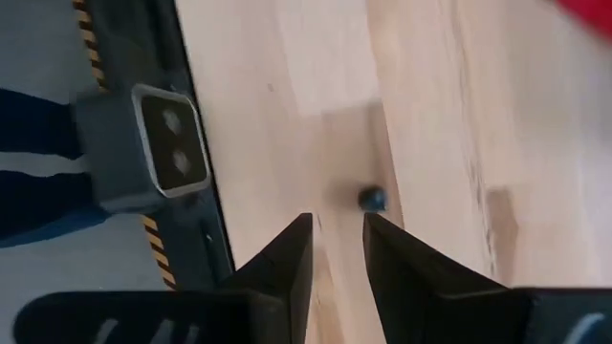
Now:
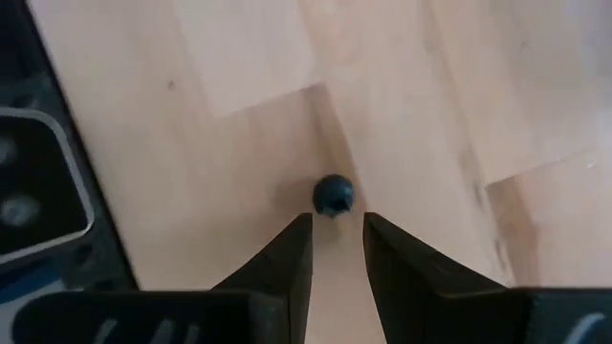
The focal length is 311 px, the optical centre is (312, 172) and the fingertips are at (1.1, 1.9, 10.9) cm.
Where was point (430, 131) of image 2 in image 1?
[452, 149]
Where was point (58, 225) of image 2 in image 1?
[193, 174]
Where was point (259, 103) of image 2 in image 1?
[333, 110]
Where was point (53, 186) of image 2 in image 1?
[191, 149]
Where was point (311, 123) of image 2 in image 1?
[368, 136]
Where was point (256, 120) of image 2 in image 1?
[329, 125]
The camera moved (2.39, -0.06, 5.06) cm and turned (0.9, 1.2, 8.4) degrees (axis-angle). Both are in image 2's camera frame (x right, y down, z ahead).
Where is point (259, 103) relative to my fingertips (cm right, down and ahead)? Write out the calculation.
Same point in image 1: (333, 110)
Lens distortion: small
With the camera's turn undone = (333, 110) rotated by (-0.9, -1.2, -8.4) degrees = (318, 113)
Shift in x = 318 - 259 = 59 px
Pixels from centre = 318 - 312 = 6 px
Depth = (focal length * move right - pixels from centre * move ahead) / shift = (311 * 2.39 - 6 * 5.06) / 59 = (743.29 - 30.36) / 59 = 712.93 / 59 = 12.1 cm
Right of the camera = (x - centre x) * depth / focal length = (259 - 312) * 12.1 / 311 = -2.1 cm
Down from the camera = (y - centre y) * depth / focal length = (103 - 172) * 12.1 / 311 = -2.7 cm
Offset = (right, down, depth) - fingertips = (-2.1, -2.7, 12.1) - (1.1, 1.9, 10.9) = (-3.2, -4.6, 1.2) cm
Is that point where the fingertips would close? no
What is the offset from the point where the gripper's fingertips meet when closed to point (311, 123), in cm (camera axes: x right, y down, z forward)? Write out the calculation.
Same point in image 1: (368, 136)
Lens distortion: small
With the camera's turn undone = (368, 136) rotated by (-0.9, -1.2, -8.4) degrees = (356, 134)
Shift in x = 356 - 311 = 45 px
Pixels from centre = 356 - 312 = 44 px
Depth = (focal length * move right - pixels from centre * move ahead) / shift = (311 * 2.39 - 44 * 5.06) / 45 = (743.29 - 222.64) / 45 = 520.65 / 45 = 11.6 cm
Right of the camera = (x - centre x) * depth / focal length = (311 - 312) * 11.6 / 311 = 0.0 cm
Down from the camera = (y - centre y) * depth / focal length = (123 - 172) * 11.6 / 311 = -1.8 cm
Offset = (right, down, depth) - fingertips = (0.0, -1.8, 11.6) - (1.1, 1.9, 10.9) = (-1.1, -3.7, 0.7) cm
Is that point where the fingertips would close? no
